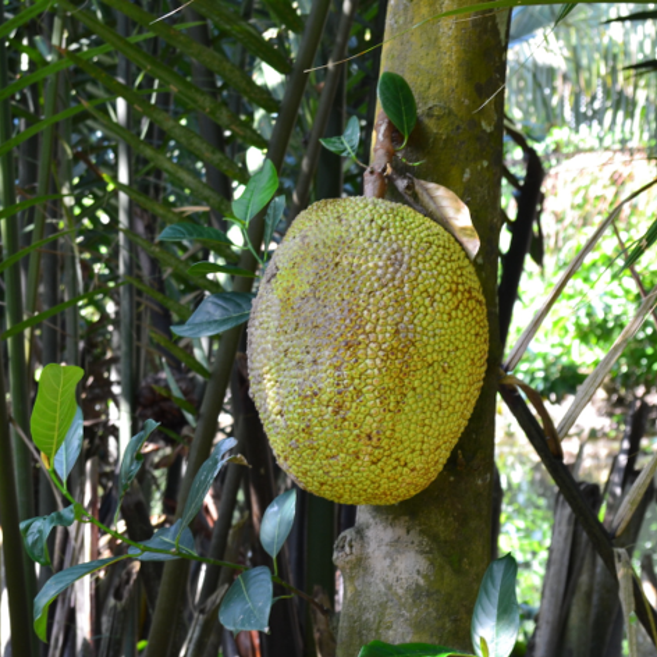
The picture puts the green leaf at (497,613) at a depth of 1.42 meters.
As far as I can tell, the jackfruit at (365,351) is 1.47 meters from the camera.
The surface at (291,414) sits 1.51 meters from the camera.
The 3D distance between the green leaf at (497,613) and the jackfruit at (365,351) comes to 0.33 meters.
